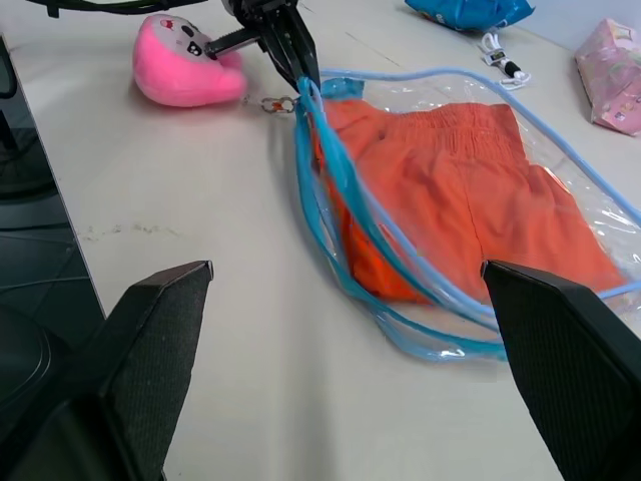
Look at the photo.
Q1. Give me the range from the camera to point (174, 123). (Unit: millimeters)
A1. Roughly 338 mm.

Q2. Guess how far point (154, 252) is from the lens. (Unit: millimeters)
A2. Around 241 mm.

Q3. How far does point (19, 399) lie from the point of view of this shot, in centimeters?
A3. Point (19, 399) sits about 38.1 cm away.

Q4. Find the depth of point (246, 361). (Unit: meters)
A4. Estimated at 0.200 m.

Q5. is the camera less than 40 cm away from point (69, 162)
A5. yes

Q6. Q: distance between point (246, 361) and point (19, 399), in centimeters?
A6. About 32.9 cm, straight-line.

